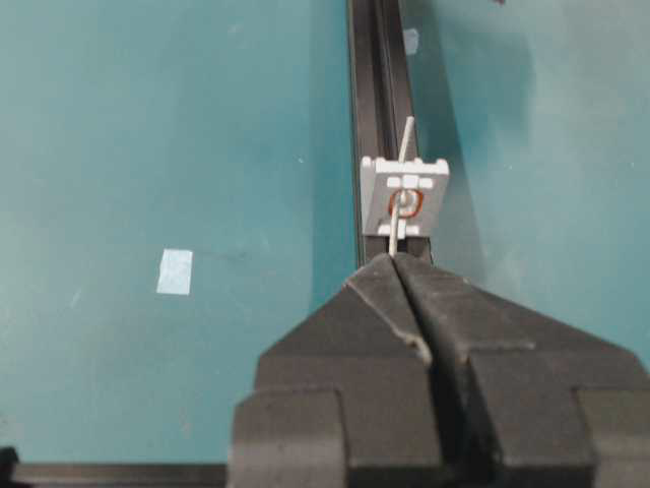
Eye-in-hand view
Q1. Estimate the distance from the camera to the spot at (137, 121).
A1. 26.7 cm.

Q2. Which of the spot at (608, 54) and the fitting at (406, 196) is at the greater distance from the camera?
A2. The spot at (608, 54).

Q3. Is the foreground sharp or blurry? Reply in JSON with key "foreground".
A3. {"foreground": "blurry"}

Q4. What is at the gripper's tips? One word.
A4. Wire

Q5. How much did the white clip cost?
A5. The photo can't show what it cost.

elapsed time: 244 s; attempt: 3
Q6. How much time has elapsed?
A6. 244 seconds

